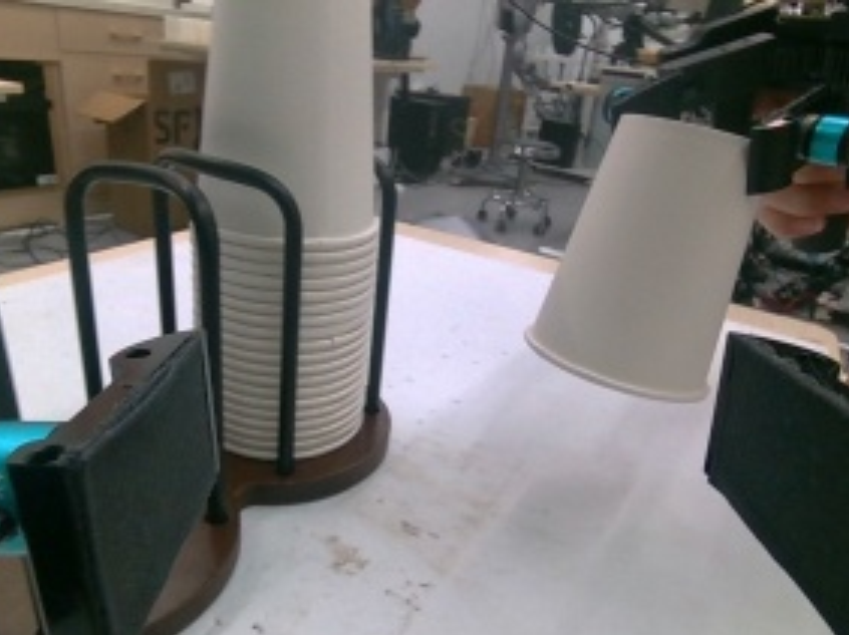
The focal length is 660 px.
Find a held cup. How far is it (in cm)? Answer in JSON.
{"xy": [645, 254], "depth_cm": 23.5}
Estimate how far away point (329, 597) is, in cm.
22.6
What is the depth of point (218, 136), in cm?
23.5
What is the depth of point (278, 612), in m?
0.218
